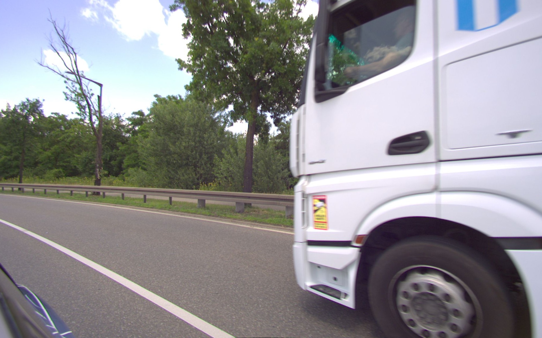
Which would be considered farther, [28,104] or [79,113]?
[28,104]

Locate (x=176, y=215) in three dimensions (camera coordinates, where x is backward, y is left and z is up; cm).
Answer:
(-1164, 372, -189)

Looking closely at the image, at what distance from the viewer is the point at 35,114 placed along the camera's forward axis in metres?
23.7

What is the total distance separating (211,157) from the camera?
65.2 ft

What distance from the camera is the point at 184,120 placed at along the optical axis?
21.0m

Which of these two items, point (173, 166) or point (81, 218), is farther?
point (173, 166)

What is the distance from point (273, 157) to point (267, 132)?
456 centimetres

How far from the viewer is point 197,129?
1924 centimetres

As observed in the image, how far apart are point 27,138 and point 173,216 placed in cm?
2063

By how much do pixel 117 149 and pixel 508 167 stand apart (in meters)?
45.6

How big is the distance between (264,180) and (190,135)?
6431mm

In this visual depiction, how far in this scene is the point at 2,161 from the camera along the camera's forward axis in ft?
146

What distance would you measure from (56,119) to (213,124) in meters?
41.2

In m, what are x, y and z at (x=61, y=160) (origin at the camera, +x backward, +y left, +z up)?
(-44.65, 32.48, 1.12)

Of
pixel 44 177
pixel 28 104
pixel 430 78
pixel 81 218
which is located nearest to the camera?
pixel 430 78

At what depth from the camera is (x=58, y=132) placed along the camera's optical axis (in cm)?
4525

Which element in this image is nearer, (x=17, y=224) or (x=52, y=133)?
(x=17, y=224)

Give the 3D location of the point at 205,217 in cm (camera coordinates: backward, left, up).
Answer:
(-1021, 224, -174)

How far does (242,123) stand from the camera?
32.8 feet

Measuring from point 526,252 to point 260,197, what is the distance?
16.2 meters

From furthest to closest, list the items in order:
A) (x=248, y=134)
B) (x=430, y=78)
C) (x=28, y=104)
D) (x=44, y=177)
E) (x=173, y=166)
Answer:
(x=44, y=177) > (x=28, y=104) > (x=173, y=166) > (x=248, y=134) > (x=430, y=78)

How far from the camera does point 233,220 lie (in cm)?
964

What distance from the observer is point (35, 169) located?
48607mm
